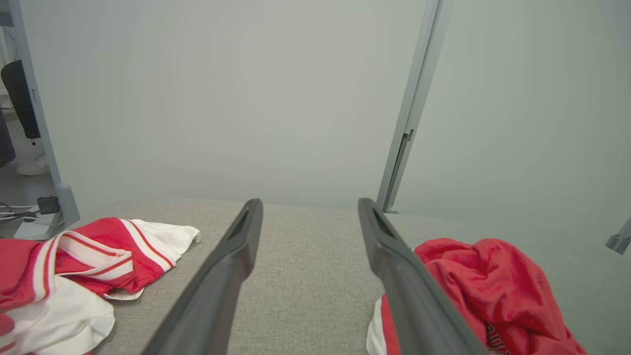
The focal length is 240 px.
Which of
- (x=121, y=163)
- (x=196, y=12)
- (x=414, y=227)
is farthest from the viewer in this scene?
(x=121, y=163)

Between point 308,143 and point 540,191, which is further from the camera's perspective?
point 540,191

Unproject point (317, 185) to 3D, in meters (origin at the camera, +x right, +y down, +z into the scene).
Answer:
(0.012, 0.047, 0.741)

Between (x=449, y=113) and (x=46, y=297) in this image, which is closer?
(x=46, y=297)

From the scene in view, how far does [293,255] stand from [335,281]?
6.7cm

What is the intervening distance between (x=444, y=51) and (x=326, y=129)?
0.37 m

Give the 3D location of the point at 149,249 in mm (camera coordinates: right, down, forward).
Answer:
(-193, 94, 283)

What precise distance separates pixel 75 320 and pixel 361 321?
24.5 cm

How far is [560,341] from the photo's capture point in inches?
6.68

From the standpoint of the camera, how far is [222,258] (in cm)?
7.5

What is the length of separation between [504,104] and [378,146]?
39.1cm

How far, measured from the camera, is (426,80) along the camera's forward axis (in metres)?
0.66

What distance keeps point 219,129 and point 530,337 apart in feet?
2.22

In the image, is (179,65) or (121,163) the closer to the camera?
(179,65)

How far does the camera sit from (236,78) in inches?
24.03

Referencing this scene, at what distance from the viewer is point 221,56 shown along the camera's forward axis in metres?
0.59

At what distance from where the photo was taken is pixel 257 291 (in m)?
0.26

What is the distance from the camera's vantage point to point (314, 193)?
0.75 meters

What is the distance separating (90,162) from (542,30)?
4.225 ft

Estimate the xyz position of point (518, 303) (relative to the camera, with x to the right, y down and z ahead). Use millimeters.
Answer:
(166, 108, 188)

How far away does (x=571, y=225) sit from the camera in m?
0.89

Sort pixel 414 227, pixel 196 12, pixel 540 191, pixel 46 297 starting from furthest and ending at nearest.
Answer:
1. pixel 540 191
2. pixel 196 12
3. pixel 414 227
4. pixel 46 297

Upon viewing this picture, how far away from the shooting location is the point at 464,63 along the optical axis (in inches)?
25.51
